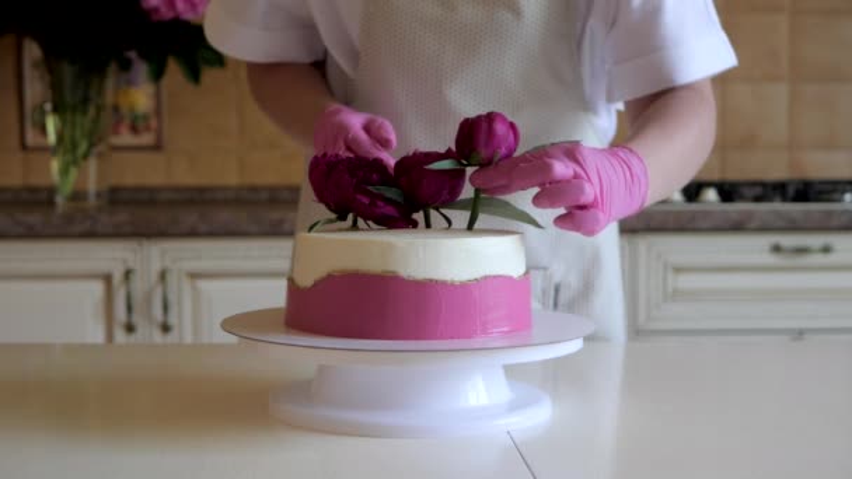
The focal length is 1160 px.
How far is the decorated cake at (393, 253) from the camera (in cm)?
71.7
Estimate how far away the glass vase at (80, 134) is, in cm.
216.8
